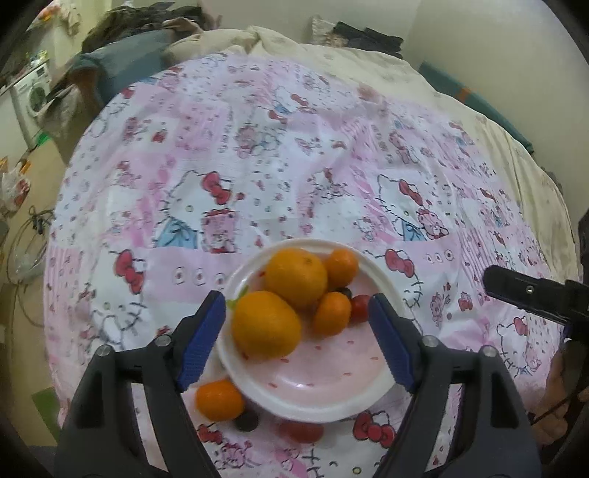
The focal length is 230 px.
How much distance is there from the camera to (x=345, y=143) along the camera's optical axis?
39.1cm

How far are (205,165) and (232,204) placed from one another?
0.306 ft

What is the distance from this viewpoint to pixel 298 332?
18.2cm

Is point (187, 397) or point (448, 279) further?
point (448, 279)

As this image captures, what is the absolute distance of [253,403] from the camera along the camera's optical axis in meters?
0.17

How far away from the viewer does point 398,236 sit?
0.985 feet

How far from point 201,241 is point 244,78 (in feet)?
1.45

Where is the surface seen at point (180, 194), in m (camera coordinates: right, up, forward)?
(-0.152, 0.055, 0.267)

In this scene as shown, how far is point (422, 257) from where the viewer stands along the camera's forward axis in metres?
0.29

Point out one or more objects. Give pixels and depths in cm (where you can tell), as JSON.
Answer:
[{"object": "dark grape", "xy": [345, 292]}, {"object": "small mandarin", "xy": [219, 399], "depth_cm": 14.0}, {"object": "Hello Kitty cloth", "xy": [257, 154], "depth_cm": 34.2}, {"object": "cherry tomato", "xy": [359, 307], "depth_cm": 22.3}, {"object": "plate", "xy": [313, 400], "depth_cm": 17.0}, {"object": "large orange", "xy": [265, 324], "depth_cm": 16.9}]

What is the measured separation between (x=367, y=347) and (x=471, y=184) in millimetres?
505

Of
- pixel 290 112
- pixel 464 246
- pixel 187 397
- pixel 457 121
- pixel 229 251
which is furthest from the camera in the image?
pixel 457 121

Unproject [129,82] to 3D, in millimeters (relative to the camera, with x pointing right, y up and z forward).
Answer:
(-327, 302, 274)

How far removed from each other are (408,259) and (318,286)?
148 mm

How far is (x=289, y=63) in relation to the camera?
54.5 centimetres

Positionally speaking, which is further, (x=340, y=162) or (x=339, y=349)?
(x=340, y=162)

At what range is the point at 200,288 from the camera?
210 millimetres

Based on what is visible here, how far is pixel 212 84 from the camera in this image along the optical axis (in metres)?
0.42
